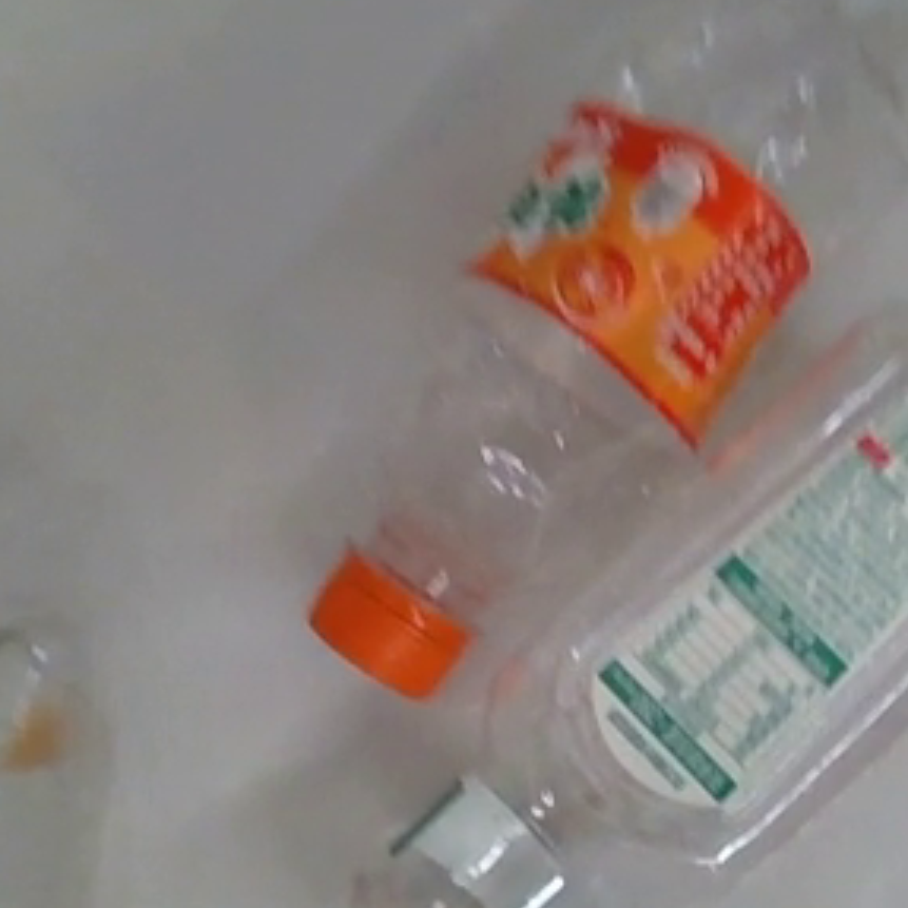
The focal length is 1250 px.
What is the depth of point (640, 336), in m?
0.22
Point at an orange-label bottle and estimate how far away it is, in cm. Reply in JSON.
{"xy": [643, 235], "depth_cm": 21.6}
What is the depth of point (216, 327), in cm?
28.4
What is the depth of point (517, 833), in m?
0.23
